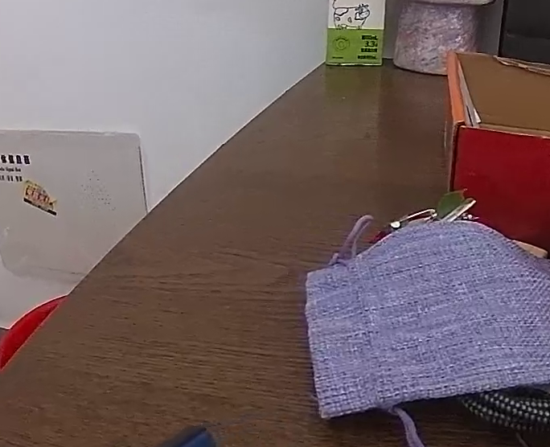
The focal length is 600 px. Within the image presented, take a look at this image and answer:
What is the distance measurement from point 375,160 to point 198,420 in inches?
11.14

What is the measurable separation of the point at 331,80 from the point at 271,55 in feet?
0.77

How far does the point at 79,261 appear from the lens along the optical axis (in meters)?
1.20

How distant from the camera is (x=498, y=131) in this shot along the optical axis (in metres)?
0.28

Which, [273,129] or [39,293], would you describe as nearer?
[273,129]

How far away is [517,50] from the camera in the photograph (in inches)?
26.20

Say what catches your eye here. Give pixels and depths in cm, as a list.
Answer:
- rough woven purple pouch (428, 324): 22.3 cm
- dark wooden table (218, 258): 32.8 cm

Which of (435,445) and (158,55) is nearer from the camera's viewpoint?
(435,445)

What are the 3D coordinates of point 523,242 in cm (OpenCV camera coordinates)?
(13.4, 0.9, 30.6)

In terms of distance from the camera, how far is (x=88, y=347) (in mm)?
264

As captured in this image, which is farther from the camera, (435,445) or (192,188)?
(192,188)

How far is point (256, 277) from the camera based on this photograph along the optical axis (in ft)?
1.02

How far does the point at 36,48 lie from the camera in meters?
1.02

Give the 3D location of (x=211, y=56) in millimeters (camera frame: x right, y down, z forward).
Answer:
(-107, -262, 926)

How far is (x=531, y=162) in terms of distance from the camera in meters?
0.28

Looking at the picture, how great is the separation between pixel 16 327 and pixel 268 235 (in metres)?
0.84

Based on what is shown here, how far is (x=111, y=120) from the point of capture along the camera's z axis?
103.7cm

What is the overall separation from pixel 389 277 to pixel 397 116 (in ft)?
1.11
